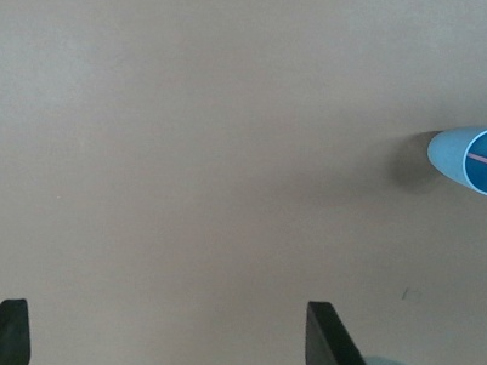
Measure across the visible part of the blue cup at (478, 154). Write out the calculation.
Real span: about 7.4 cm
Endpoints: (478, 127), (478, 192)
Span in the image = 192 - 127 = 65 px
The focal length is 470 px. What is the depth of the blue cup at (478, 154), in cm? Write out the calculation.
Depth = focal length * real span / span in the image = 470 * 7.4 / 65 = 53.5 cm
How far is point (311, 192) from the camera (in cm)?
63.3
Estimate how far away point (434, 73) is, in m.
0.62
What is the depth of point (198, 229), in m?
0.63
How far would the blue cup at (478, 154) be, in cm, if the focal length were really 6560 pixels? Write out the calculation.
Depth = focal length * real span / span in the image = 6560 * 7.4 / 65 = 746.8 cm
